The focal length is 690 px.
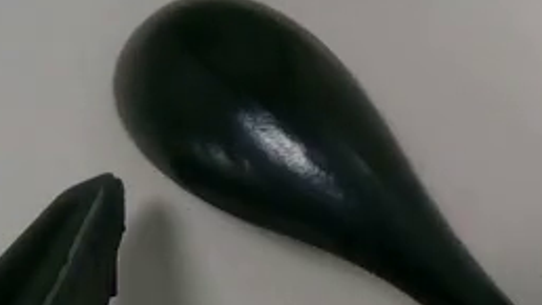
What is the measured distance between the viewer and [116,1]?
18.1cm

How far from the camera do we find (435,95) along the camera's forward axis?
0.588ft

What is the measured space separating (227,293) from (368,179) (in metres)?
0.049

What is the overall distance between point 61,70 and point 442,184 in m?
0.098

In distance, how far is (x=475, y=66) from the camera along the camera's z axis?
18.3cm

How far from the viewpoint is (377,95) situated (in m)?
0.178

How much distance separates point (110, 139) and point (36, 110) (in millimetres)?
19

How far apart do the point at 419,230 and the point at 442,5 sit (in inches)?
3.04

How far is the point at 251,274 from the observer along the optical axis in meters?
0.164

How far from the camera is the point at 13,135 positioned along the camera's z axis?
0.556 ft

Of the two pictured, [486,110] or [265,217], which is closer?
[265,217]

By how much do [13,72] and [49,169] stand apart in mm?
26

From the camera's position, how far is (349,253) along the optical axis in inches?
5.42

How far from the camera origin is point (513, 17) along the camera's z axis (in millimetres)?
187

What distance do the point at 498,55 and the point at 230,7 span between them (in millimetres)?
79

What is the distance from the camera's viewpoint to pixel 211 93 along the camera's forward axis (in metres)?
0.139

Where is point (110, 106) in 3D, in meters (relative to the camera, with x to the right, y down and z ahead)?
(-0.039, -0.011, 0.173)

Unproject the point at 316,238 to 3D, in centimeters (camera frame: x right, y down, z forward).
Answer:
(0.9, 1.7, 13.8)

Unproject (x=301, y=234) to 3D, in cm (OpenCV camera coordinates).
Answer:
(0.6, 1.7, 13.9)
